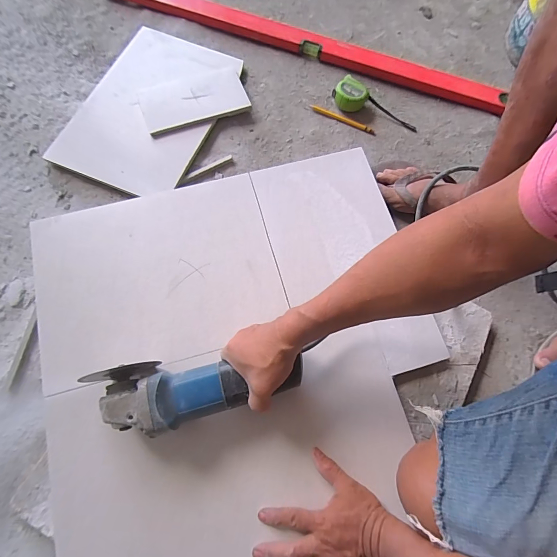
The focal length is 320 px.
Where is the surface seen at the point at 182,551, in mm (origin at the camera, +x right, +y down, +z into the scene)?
(-122, 347, 410)

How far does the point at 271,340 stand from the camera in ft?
1.256

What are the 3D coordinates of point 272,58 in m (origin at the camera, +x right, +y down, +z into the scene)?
(-0.013, -0.474, 0.694)

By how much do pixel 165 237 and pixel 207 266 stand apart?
85mm

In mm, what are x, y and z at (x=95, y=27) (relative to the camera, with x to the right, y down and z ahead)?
(-393, -538, 691)

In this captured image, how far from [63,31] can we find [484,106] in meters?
0.898

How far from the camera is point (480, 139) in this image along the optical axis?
66.1cm

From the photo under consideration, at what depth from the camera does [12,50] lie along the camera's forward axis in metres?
0.660

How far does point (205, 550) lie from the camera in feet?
1.342

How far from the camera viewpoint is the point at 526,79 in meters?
0.379

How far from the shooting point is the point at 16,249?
549 mm

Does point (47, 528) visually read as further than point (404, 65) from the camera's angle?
No

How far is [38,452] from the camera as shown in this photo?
0.457 m

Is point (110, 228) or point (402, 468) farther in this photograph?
point (110, 228)

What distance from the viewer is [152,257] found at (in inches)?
20.47

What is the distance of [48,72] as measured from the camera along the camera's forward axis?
0.651 meters

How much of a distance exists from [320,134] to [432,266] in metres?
0.454

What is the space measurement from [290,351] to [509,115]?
41.2 centimetres

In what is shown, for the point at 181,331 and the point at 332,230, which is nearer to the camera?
the point at 181,331

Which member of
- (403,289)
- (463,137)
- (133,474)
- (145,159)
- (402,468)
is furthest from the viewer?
(463,137)

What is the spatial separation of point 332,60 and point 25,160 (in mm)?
636

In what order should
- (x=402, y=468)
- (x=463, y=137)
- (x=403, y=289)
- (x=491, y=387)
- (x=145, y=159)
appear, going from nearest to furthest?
(x=403, y=289) < (x=402, y=468) < (x=491, y=387) < (x=145, y=159) < (x=463, y=137)

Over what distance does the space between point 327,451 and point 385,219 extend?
0.376 meters
